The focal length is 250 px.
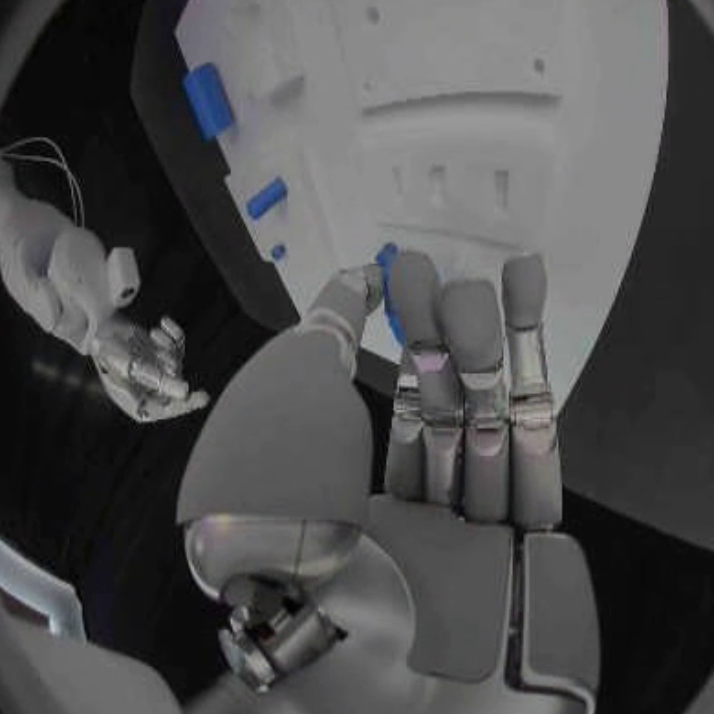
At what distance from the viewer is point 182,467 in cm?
80.9

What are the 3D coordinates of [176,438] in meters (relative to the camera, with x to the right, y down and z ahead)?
(-0.773, 0.275, 0.896)

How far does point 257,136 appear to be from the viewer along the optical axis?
7.21 inches

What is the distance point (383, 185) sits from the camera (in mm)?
144

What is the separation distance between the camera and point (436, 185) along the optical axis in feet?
0.40

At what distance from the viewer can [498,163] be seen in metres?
0.09

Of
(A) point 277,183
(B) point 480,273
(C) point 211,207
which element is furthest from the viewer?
(C) point 211,207

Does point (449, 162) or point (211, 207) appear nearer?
point (449, 162)

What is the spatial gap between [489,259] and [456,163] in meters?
0.05

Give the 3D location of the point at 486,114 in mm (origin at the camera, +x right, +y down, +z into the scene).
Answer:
(59, -93, 86)

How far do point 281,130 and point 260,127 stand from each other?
0.03 meters

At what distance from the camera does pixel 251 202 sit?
17.6cm

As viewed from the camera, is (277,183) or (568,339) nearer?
(568,339)

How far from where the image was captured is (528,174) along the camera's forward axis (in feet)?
0.28

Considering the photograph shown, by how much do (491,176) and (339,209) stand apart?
0.391 feet

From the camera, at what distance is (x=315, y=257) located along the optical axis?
0.773 feet

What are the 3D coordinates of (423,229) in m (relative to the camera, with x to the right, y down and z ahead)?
(0.042, -0.066, 0.149)

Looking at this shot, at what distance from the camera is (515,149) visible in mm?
84

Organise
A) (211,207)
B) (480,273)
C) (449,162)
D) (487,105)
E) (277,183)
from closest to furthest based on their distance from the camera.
(487,105), (449,162), (480,273), (277,183), (211,207)

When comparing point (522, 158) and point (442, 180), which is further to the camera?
point (442, 180)

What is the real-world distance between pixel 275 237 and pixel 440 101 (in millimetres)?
209

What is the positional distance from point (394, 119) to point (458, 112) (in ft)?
0.12
